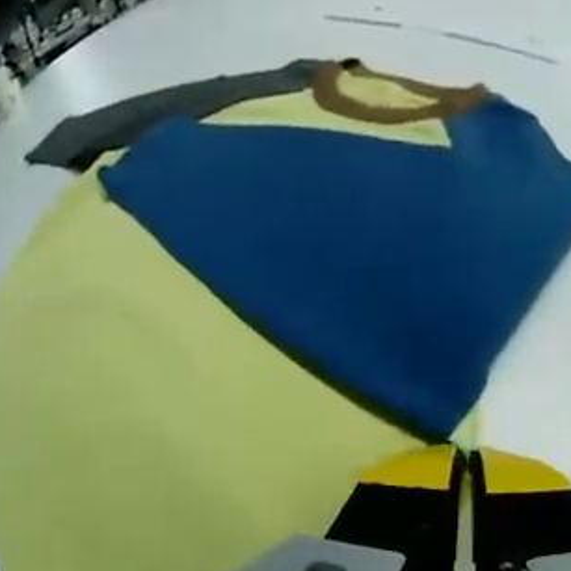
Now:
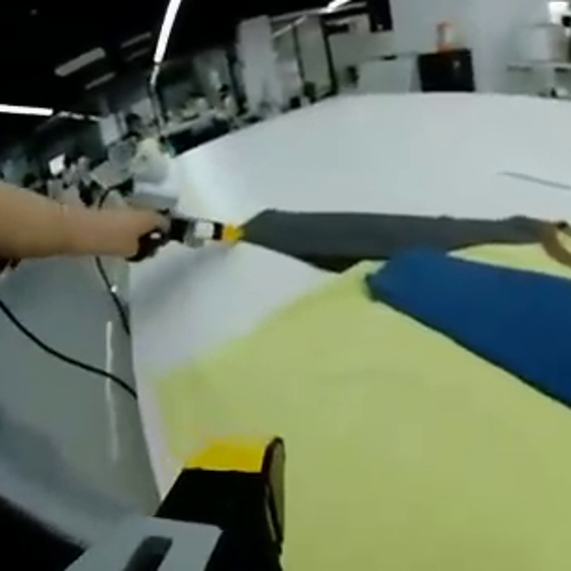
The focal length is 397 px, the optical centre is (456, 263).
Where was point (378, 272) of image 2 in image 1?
[116, 163]
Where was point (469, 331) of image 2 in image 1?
[182, 232]
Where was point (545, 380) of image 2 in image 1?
[257, 308]
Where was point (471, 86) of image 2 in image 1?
out of view
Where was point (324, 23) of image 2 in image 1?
out of view
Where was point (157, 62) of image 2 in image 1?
out of view
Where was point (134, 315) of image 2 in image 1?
out of view
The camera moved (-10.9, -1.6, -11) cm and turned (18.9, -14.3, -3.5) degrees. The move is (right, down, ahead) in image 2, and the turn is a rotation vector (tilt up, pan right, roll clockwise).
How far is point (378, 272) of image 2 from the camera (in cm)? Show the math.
Same point in image 1: (116, 163)
Lens distortion: too large to triangulate
Depth by eye ≈ 37.5 cm
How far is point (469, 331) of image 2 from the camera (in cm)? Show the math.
Same point in image 1: (182, 232)
Lens distortion: too large to triangulate
Depth by eye ≈ 30.9 cm
